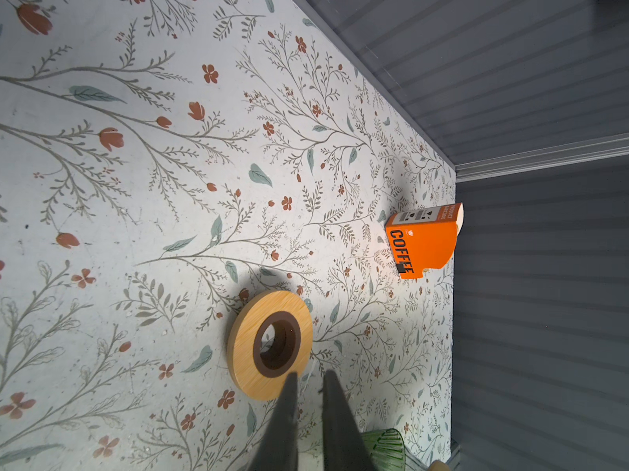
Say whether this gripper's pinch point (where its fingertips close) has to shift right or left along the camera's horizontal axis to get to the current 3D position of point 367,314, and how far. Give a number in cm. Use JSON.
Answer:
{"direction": "right", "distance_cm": 8.7}

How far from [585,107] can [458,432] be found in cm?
78.6

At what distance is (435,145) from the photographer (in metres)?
0.660

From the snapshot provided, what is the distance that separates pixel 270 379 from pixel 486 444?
0.751 m

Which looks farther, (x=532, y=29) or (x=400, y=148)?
(x=400, y=148)

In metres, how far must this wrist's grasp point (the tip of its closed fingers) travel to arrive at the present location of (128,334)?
0.176

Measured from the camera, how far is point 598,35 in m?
0.388

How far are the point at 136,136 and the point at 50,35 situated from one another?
70 millimetres

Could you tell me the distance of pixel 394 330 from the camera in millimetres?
490

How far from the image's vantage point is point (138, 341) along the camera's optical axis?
0.204 meters

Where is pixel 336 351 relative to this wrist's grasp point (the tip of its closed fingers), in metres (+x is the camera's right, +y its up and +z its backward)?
(0.033, -0.103, -0.279)

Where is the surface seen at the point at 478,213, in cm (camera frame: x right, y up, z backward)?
(48.2, 6.0, -79.0)

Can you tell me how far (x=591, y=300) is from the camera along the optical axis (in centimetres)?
60.2

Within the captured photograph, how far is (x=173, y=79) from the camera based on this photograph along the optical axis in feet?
0.745

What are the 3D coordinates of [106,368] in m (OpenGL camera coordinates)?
(-0.151, -0.091, -0.189)

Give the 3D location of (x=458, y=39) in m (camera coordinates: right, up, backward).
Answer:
(0.224, 0.286, -0.415)

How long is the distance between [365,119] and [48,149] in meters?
0.396

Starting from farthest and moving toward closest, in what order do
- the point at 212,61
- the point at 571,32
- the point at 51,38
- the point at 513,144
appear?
the point at 513,144 → the point at 571,32 → the point at 212,61 → the point at 51,38

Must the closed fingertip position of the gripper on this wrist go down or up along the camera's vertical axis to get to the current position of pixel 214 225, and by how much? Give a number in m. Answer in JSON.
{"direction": "up", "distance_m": 0.060}

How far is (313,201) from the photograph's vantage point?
34.7 cm

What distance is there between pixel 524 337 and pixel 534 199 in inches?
13.12

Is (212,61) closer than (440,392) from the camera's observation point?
Yes

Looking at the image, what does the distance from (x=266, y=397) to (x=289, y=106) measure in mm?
302

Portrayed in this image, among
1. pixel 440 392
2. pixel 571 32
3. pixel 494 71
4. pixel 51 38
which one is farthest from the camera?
pixel 440 392

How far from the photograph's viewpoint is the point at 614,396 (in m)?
0.557

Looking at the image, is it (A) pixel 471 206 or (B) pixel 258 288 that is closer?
(B) pixel 258 288

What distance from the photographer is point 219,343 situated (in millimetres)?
252
